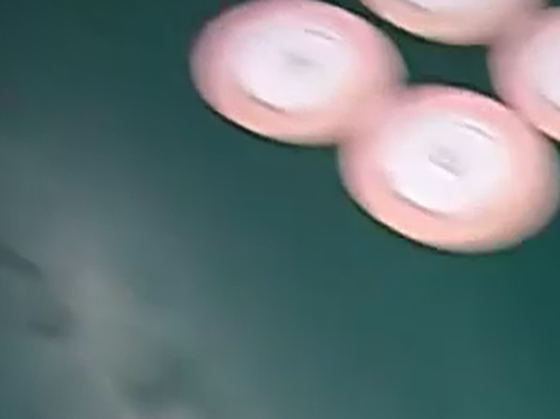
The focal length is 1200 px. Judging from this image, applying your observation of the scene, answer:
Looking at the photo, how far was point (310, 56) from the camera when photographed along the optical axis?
67.2 cm

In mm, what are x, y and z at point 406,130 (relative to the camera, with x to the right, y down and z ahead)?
(67, -42, 634)

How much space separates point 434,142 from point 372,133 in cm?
3.3

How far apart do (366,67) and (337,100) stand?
3.0 centimetres

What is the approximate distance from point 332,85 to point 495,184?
110 millimetres

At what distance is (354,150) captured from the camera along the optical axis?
0.625m

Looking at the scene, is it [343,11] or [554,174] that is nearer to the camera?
[554,174]

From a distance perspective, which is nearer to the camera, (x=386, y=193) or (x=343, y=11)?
(x=386, y=193)

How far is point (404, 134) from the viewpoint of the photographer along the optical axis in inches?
24.85

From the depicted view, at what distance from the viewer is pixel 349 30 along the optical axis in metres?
0.679

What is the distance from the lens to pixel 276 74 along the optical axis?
66.2cm

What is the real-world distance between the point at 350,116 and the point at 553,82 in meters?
0.111

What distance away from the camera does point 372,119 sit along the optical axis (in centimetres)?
64.2

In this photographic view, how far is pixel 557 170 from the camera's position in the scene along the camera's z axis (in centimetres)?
62.0

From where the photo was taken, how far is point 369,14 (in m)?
0.684

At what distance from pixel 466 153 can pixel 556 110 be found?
62 millimetres

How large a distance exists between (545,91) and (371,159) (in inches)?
4.12

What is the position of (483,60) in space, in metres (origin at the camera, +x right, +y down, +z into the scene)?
(0.114, -0.084, 0.667)

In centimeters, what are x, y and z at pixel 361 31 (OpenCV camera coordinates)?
(4.7, -10.1, 68.0)

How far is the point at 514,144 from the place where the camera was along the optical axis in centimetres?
62.1

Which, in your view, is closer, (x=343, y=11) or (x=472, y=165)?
(x=472, y=165)
